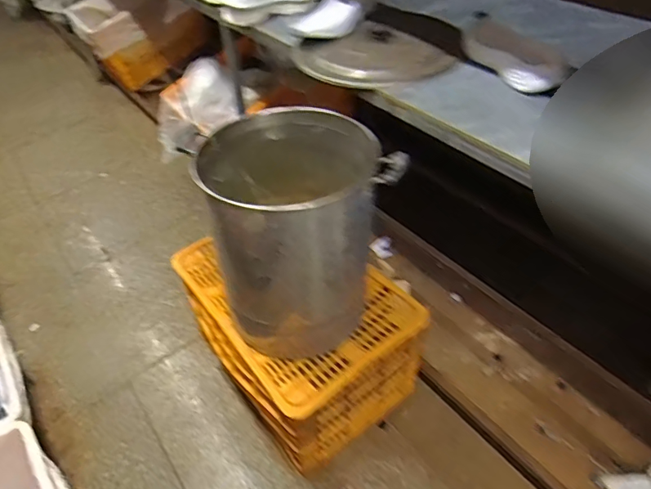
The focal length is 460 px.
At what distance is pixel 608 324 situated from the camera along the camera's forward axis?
1.59m

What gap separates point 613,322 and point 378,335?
850 millimetres

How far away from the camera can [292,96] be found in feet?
5.91

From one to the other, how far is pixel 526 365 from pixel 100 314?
5.104 feet

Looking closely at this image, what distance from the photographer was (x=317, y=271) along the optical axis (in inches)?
39.22

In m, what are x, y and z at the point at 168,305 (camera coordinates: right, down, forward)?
(-0.618, 0.240, 1.765)

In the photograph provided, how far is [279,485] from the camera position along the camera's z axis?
1349 mm

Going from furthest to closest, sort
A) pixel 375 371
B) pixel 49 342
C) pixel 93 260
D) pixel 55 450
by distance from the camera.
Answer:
1. pixel 93 260
2. pixel 49 342
3. pixel 55 450
4. pixel 375 371

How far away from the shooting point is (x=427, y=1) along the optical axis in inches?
52.65

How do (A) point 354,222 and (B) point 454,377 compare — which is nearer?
(A) point 354,222

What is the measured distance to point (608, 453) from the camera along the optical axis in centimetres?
140.2

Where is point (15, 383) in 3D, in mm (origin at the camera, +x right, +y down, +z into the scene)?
(-752, 336, 1051)

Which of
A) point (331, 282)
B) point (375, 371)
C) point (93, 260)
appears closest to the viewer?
point (331, 282)

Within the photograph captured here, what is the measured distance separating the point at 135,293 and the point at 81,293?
0.781 feet

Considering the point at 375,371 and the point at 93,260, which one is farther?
the point at 93,260

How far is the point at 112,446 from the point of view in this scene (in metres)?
1.41

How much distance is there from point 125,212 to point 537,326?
70.41 inches

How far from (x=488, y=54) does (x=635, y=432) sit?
115.8 centimetres

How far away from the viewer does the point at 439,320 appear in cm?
172.1

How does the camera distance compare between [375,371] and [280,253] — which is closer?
[280,253]

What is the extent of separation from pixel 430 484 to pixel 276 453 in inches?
17.78

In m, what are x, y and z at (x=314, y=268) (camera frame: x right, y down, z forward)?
(-0.027, 0.052, 0.991)

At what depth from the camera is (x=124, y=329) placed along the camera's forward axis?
5.621 ft
